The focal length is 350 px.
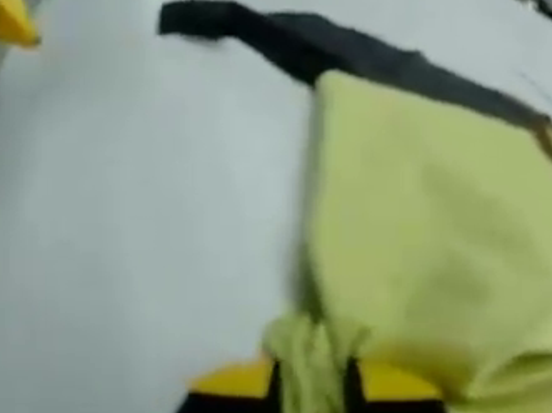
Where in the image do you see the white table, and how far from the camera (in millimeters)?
[112, 252], 152 millimeters

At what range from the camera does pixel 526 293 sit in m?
0.132

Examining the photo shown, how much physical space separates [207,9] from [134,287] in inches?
10.68

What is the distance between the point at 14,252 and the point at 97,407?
9.6cm

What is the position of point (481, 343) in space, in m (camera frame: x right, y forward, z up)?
(0.078, 0.111, -0.054)

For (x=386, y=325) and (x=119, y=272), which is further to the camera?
(x=119, y=272)

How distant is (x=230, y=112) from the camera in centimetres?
22.5

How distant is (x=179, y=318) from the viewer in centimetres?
13.4

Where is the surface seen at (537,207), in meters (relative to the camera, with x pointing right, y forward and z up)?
(0.164, 0.176, -0.001)

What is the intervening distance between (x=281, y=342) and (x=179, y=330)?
4.1 centimetres

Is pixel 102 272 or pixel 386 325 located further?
pixel 102 272

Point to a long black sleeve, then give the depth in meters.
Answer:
(312, 45), 0.281 meters

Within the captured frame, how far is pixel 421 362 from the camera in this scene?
108 millimetres

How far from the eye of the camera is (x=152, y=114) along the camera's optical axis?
0.730 feet

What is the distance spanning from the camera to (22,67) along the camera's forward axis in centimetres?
28.4

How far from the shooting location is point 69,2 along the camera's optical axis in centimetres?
43.5

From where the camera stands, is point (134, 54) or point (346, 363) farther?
point (134, 54)

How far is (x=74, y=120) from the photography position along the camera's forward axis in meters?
0.219

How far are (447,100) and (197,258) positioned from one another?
223 mm
